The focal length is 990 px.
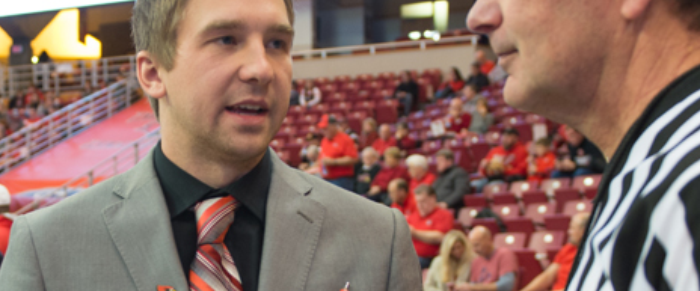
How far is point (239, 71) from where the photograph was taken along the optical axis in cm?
144

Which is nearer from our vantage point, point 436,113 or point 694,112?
point 694,112

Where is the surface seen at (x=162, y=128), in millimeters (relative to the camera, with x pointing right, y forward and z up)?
(-302, 1574, 27)

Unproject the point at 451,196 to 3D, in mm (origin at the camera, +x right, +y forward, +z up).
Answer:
(958, 9418, -487)

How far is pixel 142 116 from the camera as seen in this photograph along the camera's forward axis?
60.5 feet

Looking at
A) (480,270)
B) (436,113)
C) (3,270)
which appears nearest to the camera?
(3,270)

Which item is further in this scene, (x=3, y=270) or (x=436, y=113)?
(x=436, y=113)

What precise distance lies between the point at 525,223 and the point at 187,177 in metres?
6.99

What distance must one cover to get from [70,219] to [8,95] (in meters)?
22.1

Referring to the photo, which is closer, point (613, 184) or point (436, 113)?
point (613, 184)

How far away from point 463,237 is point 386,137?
4783 millimetres

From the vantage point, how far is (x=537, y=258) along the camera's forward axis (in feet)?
24.4

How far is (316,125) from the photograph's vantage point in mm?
15215

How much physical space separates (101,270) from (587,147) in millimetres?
8125

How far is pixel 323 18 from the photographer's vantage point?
20956 millimetres

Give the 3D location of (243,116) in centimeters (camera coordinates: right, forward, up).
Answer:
(-16, 145, 4)

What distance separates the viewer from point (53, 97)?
20.7 metres

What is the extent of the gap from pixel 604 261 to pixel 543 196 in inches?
324

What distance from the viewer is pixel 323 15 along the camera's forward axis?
68.7 ft

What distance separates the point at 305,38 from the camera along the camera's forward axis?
20.2m

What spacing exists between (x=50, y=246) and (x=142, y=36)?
0.38 meters

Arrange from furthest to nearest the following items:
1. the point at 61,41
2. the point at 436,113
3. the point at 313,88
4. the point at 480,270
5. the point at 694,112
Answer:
the point at 61,41 → the point at 313,88 → the point at 436,113 → the point at 480,270 → the point at 694,112

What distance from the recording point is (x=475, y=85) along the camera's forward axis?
1360 cm
